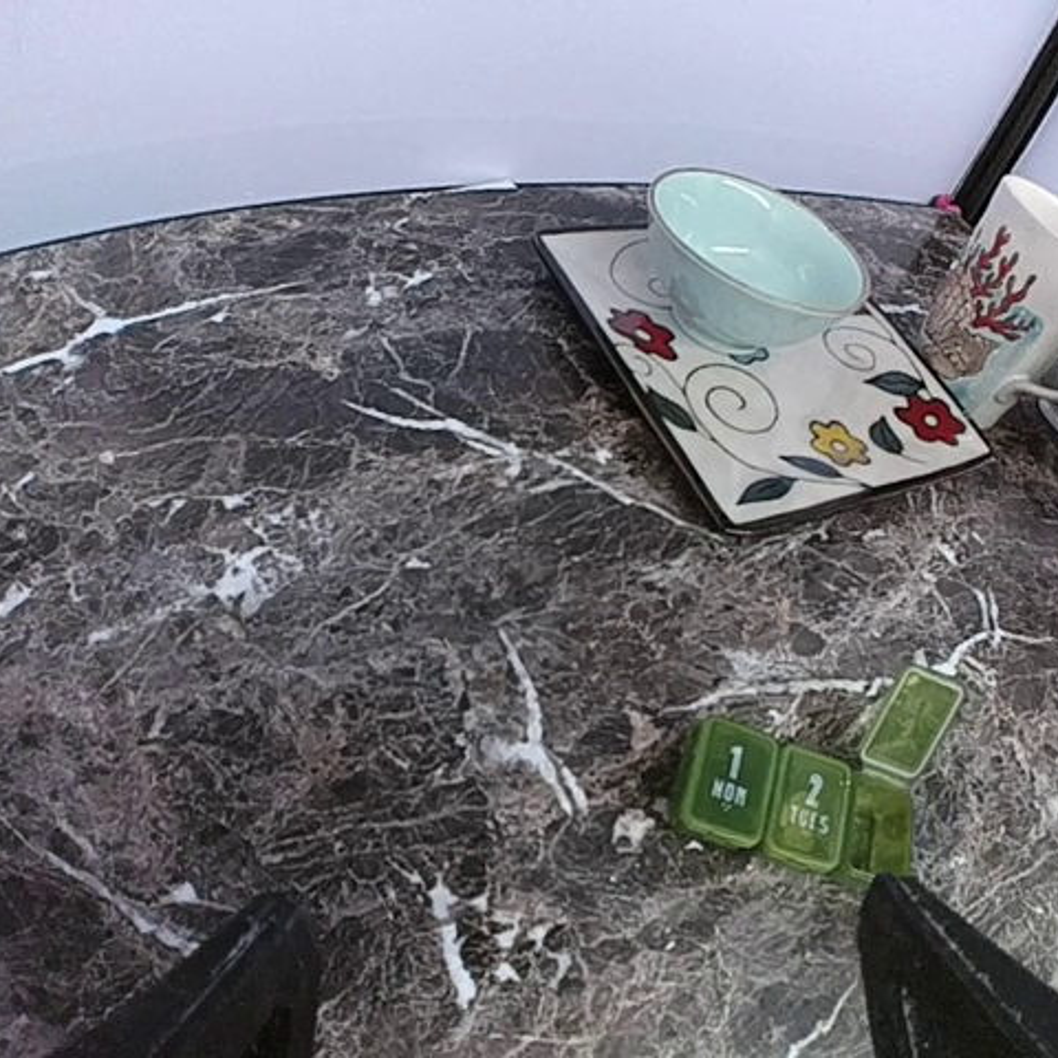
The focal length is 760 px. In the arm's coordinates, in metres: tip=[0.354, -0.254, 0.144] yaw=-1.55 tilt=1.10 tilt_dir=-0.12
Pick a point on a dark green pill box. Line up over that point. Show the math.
Dark green pill box: at (812, 801)
Going straight down, the gripper lands at: (473, 987)
Offset right in the image ≈ 0.104 m
Offset up in the image ≈ 0.057 m
Image right, in the arm's axes = (cos(yaw), sin(yaw)) = (cos(-1.55), sin(-1.55)) = (0.021, -1.000)
Image up, in the arm's axes = (-sin(yaw), cos(yaw)) = (1.000, 0.021)
Move = offset right · image right + offset up · image up = 0.104 · (0.021, -1.000) + 0.057 · (1.000, 0.021) = (0.059, -0.103) m
Goal = tip + move = (0.354, -0.254) + (0.059, -0.103) = (0.413, -0.357) m
Length of the move = √(0.059² + (-0.103)²) = 0.119 m
Lined up before the move (within 0.02 m)? 0.119 ≥ 0.02, so no
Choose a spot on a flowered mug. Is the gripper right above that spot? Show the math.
Flowered mug: at (1034, 298)
Going straight down, the gripper lands at: (473, 987)
Offset right in the image ≈ 0.260 m
Offset up in the image ≈ 0.294 m
Image right, in the arm's axes = (cos(yaw), sin(yaw)) = (cos(-1.55), sin(-1.55)) = (0.021, -1.000)
Image up, in the arm's axes = (-sin(yaw), cos(yaw)) = (1.000, 0.021)
Move = offset right · image right + offset up · image up = 0.260 · (0.021, -1.000) + 0.294 · (1.000, 0.021) = (0.299, -0.254) m
Goal = tip + move = (0.354, -0.254) + (0.299, -0.254) = (0.653, -0.508) m
Length of the move = √(0.299² + (-0.254)²) = 0.392 m
Lined up (within 0.02 m)? 0.392 ≥ 0.02, so no
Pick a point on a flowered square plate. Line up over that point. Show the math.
Flowered square plate: at (814, 430)
Going straight down, the gripper lands at: (473, 987)
Offset right in the image ≈ 0.151 m
Offset up in the image ≈ 0.249 m
Image right, in the arm's axes = (cos(yaw), sin(yaw)) = (cos(-1.55), sin(-1.55)) = (0.021, -1.000)
Image up, in the arm's axes = (-sin(yaw), cos(yaw)) = (1.000, 0.021)
Move = offset right · image right + offset up · image up = 0.151 · (0.021, -1.000) + 0.249 · (1.000, 0.021) = (0.252, -0.146) m
Goal = tip + move = (0.354, -0.254) + (0.252, -0.146) = (0.606, -0.400) m
Length of the move = √(0.252² + (-0.146)²) = 0.291 m
Lined up before the move (within 0.02 m)? 0.291 ≥ 0.02, so no
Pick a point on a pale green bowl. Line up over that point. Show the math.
Pale green bowl: at (752, 252)
Going straight down, the gripper lands at: (473, 987)
Offset right in the image ≈ 0.118 m
Offset up in the image ≈ 0.341 m
Image right, in the arm's axes = (cos(yaw), sin(yaw)) = (cos(-1.55), sin(-1.55)) = (0.021, -1.000)
Image up, in the arm's axes = (-sin(yaw), cos(yaw)) = (1.000, 0.021)
Move = offset right · image right + offset up · image up = 0.118 · (0.021, -1.000) + 0.341 · (1.000, 0.021) = (0.343, -0.111) m
Goal = tip + move = (0.354, -0.254) + (0.343, -0.111) = (0.697, -0.365) m
Length of the move = √(0.343² + (-0.111)²) = 0.361 m
Lined up before the move (within 0.02 m)? 0.361 ≥ 0.02, so no
